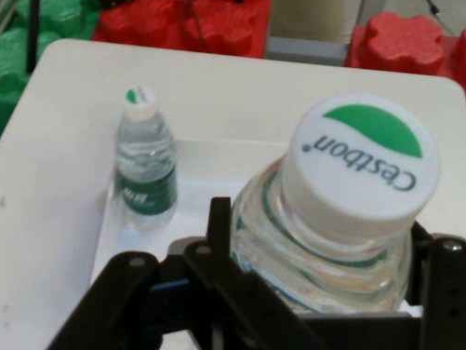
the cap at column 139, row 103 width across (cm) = 2.8
